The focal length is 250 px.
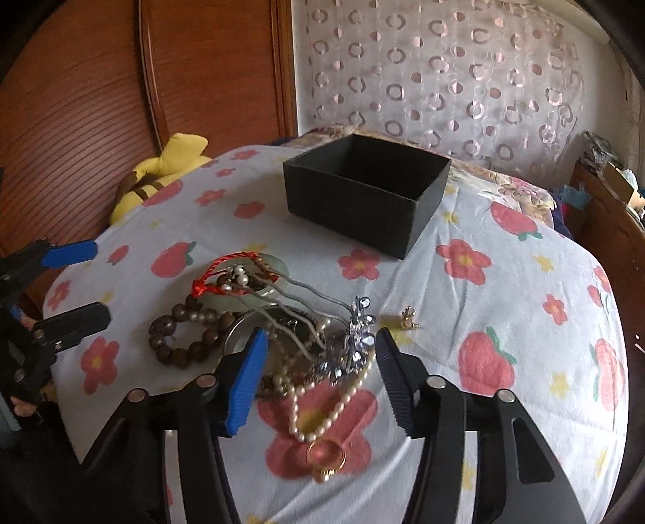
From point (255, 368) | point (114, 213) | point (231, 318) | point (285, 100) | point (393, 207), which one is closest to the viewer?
point (255, 368)

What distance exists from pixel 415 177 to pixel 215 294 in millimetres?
235

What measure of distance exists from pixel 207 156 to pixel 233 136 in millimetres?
170

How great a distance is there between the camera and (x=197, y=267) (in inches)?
8.02

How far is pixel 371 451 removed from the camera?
0.10 m

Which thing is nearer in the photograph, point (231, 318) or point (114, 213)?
point (231, 318)

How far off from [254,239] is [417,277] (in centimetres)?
14.8

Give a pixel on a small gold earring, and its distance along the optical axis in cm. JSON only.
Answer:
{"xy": [409, 317], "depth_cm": 15.7}

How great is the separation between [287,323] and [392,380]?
78 mm

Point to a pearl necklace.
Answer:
(327, 423)

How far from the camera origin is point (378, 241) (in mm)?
200

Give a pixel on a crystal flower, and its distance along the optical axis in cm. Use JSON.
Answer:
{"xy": [357, 335], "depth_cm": 13.9}

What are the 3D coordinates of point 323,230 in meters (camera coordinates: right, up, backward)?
(0.002, 0.038, -0.231)

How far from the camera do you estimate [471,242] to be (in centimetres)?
21.3

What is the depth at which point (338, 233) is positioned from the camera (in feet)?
0.74

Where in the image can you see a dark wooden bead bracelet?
[184, 337]

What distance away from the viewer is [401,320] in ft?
0.52

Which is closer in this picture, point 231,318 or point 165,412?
point 165,412

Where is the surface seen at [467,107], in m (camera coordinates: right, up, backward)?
(1.093, 1.229, -1.310)

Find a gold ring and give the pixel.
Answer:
(327,458)

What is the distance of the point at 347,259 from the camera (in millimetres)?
203

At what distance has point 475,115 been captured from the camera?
1.32 metres
